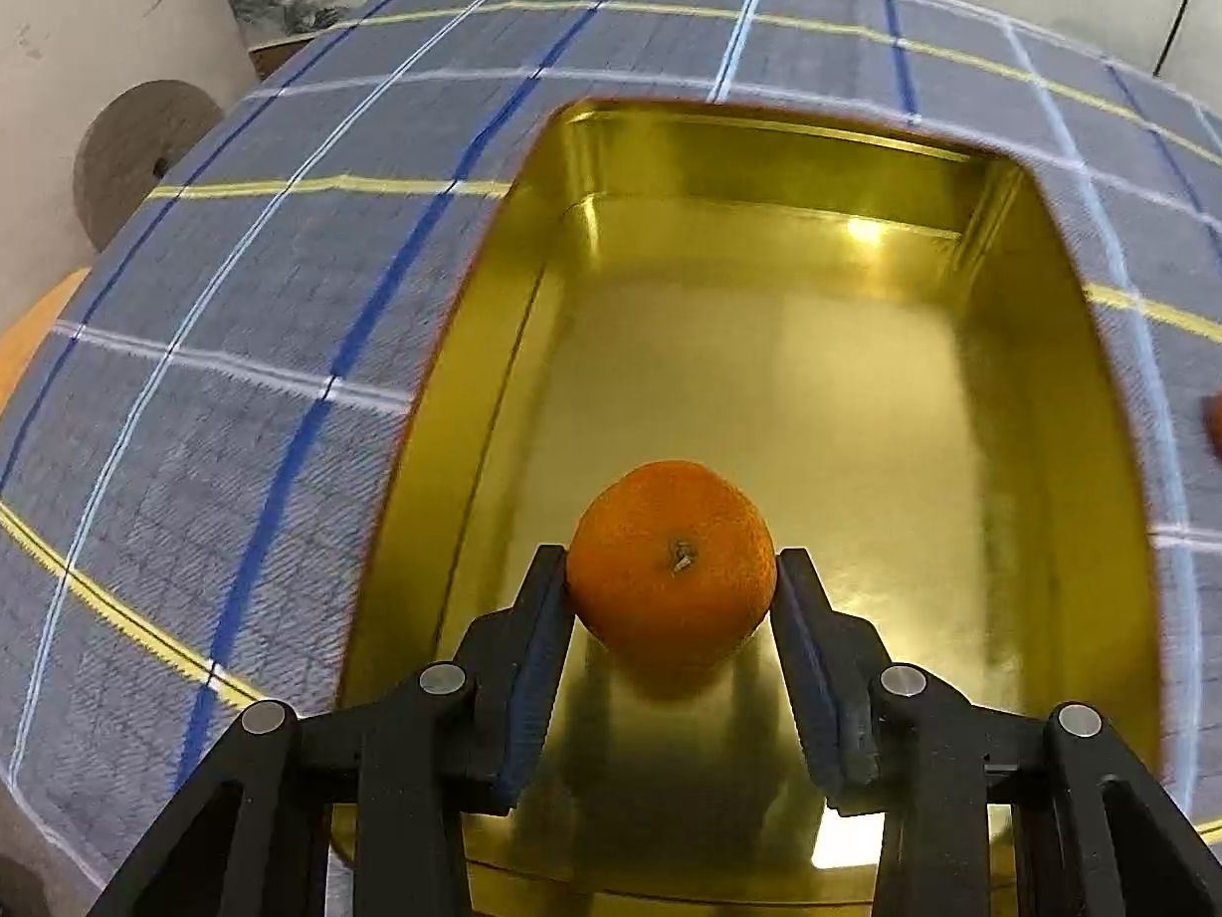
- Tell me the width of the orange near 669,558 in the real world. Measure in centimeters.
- About 3.7 cm.
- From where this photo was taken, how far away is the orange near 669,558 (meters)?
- About 0.098 m.
